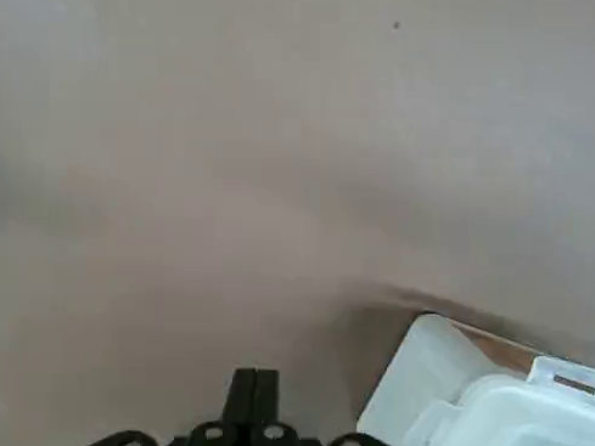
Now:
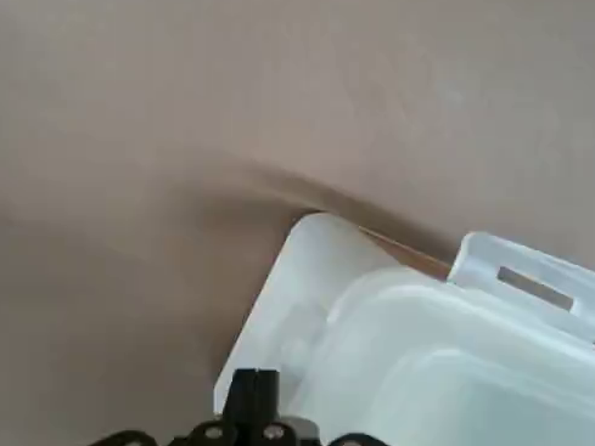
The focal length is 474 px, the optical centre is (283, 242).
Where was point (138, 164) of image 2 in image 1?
[320, 293]
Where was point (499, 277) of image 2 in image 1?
[554, 380]
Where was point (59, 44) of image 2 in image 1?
[280, 230]
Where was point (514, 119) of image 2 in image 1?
[556, 247]
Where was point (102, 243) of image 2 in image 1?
[295, 340]
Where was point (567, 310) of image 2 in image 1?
[593, 394]
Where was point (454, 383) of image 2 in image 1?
[534, 440]
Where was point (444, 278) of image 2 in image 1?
[525, 380]
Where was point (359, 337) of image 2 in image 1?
[482, 415]
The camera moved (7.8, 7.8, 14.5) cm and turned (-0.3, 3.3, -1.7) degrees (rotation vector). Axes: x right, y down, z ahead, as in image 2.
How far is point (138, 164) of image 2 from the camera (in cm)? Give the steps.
In image 1: (320, 293)
Lens distortion: small
Without the rotation = (320, 293) rotated by (0.3, -3.3, 1.7) degrees = (291, 291)
Disparity in x = 291 − 138 = 153 px
Pixels from centre = 291 − 283 = 8 px
Depth = (focal length × move right − pixels from centre × move ahead) ÷ disparity = (474 × 7.8 − 8 × 14.5) ÷ 153 = (3697.2 − 116) ÷ 153 = 3581.2 ÷ 153 = 23.4 cm
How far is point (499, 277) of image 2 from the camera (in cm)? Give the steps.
In image 1: (554, 380)
Lens distortion: small
Without the rotation = (554, 380) rotated by (0.3, -3.3, 1.7) degrees = (515, 381)
Disparity in y = 381 − 277 = 104 px
Pixels from centre = 381 − 242 = 139 px
Depth = (focal length × move down − pixels from centre × move ahead) ÷ disparity = (474 × 7.8 − 139 × 14.5) ÷ 104 = (3697.2 − 2015.5) ÷ 104 = 1681.7 ÷ 104 = 16.2 cm
